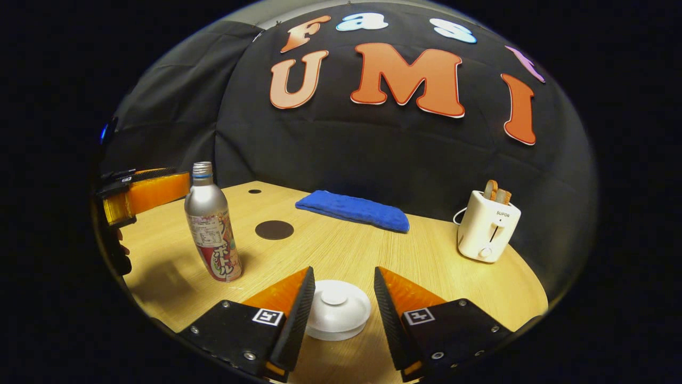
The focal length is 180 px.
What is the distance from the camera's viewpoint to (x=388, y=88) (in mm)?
435

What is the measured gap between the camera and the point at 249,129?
70.1 centimetres

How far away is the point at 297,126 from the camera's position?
612mm

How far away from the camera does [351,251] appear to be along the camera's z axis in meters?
0.358

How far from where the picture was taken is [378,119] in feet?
1.622

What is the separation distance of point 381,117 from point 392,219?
1.221 feet

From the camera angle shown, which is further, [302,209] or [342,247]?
[302,209]

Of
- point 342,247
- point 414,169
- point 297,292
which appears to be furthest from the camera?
point 414,169

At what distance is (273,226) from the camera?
1.356ft

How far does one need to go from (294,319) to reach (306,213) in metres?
0.465

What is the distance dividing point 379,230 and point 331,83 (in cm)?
59.1

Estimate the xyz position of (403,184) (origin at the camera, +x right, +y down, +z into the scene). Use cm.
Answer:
(20.6, -4.5, 54.7)

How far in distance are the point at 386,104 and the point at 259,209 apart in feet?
1.828

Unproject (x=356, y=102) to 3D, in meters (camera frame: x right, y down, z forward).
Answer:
(0.048, -0.359, 0.494)

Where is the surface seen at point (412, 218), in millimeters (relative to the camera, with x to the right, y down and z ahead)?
(242, 88, 553)

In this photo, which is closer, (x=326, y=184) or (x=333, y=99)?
(x=333, y=99)

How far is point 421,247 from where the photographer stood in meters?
0.384

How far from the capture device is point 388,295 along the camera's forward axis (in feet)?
0.329

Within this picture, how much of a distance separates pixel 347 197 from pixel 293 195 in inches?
8.34

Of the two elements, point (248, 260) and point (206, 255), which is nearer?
point (206, 255)

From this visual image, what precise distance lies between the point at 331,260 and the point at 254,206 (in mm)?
350

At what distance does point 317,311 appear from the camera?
0.124 metres

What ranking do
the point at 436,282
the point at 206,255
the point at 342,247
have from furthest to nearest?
the point at 342,247 → the point at 436,282 → the point at 206,255
